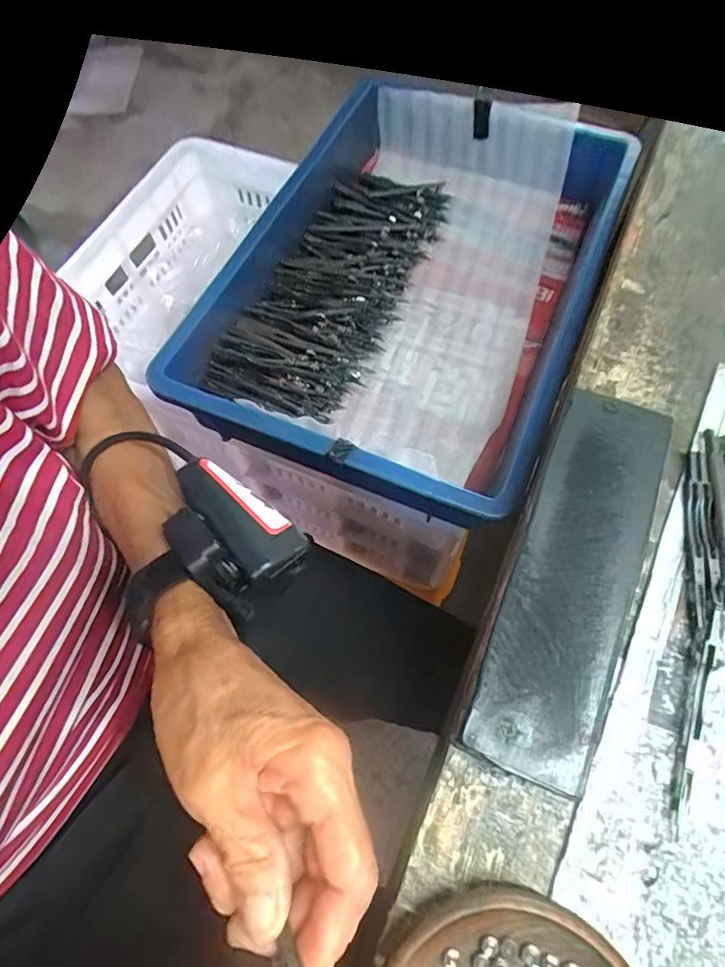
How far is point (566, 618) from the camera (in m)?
0.27
